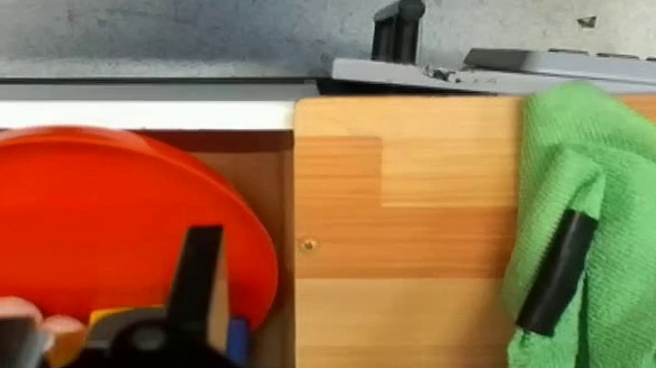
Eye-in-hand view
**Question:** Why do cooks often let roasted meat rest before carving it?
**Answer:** Resting helps the meat hold on to more of its juices when it is cut.

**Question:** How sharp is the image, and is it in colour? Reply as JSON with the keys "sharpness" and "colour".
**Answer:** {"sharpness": "somewhat soft", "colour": true}

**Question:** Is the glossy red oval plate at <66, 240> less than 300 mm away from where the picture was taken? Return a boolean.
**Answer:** false

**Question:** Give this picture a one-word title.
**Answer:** Worktop

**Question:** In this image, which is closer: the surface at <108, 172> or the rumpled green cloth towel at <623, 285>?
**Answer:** the rumpled green cloth towel at <623, 285>

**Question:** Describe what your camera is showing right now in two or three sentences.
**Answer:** A wooden surface made of joined strips sits in the middle, with a crumpled green cloth and a black object lying on it at the right. On the left, a red plate-like object lies in a recessed area, partly hidden by dark gripper parts at the bottom. A grey surface runs along the top of the view.

